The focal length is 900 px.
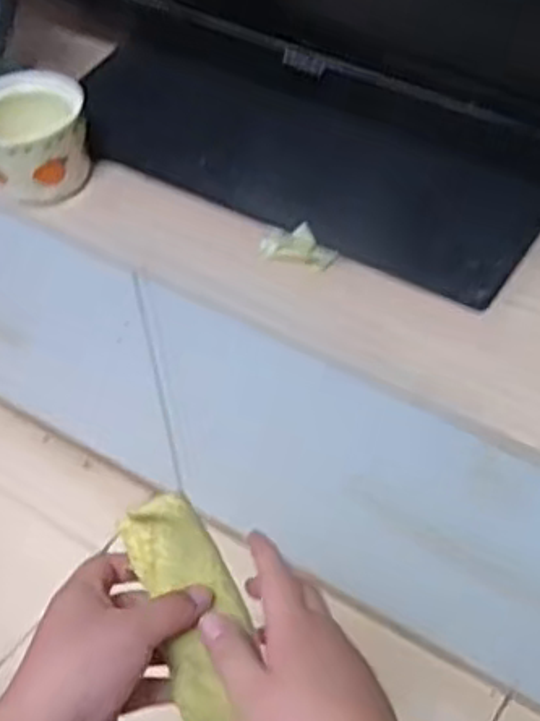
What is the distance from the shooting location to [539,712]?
0.95 metres

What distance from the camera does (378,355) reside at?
753 mm

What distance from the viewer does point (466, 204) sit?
0.79 m

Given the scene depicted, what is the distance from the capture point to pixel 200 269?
0.81 m

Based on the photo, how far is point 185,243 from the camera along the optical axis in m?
0.83

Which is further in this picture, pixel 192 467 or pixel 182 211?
pixel 192 467

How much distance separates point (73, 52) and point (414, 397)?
0.60 m

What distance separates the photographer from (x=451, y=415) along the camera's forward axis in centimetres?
69.9

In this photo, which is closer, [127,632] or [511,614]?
[127,632]

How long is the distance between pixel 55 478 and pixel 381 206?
67.6 centimetres

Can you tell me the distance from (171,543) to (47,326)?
0.72 metres

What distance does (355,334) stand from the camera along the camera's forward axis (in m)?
0.76

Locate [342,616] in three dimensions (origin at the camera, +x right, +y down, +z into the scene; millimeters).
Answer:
(90, 314, 1081)

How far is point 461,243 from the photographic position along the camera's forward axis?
2.550ft

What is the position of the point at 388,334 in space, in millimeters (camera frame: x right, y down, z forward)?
(99, -21, 758)

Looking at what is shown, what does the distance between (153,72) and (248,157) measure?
190mm

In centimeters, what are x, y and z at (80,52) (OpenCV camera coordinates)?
(-21.3, -34.4, 106.1)

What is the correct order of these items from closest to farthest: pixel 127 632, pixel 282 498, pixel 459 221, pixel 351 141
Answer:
pixel 127 632
pixel 459 221
pixel 351 141
pixel 282 498

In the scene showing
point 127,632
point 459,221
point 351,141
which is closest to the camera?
point 127,632

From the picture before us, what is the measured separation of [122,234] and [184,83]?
221 mm

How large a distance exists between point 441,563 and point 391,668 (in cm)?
17.9

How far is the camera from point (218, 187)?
85.7 centimetres
